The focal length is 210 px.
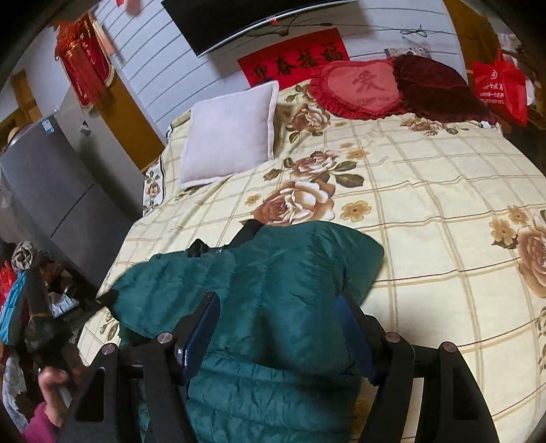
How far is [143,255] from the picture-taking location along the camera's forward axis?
581 millimetres

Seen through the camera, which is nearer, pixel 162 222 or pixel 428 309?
pixel 428 309

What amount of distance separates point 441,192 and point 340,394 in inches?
13.87

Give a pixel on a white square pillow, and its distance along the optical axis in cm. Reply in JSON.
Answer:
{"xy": [229, 133], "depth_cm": 65.7}

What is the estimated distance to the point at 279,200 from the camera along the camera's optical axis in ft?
1.50

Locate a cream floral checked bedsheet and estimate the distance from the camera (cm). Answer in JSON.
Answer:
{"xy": [427, 218], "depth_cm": 26.4}

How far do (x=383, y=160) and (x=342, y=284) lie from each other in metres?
0.34

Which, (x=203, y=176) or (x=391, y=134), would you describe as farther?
(x=203, y=176)

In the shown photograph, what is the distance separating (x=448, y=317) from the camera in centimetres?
16.9

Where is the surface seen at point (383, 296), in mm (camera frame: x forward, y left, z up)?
(229, -133, -67)

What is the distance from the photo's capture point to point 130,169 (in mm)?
1249

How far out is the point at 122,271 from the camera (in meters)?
0.58

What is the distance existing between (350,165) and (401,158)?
0.406 ft

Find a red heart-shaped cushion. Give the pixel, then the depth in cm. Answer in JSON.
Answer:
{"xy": [358, 89], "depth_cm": 64.2}

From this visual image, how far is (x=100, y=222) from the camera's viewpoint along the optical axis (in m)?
1.06

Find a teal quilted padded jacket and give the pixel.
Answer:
(273, 273)

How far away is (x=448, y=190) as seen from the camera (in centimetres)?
27.4

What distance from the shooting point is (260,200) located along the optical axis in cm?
48.9

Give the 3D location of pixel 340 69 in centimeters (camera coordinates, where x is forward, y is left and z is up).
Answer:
(64.5, -28.0, 74.1)

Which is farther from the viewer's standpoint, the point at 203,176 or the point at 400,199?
the point at 203,176

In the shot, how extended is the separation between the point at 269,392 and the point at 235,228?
1.118 feet
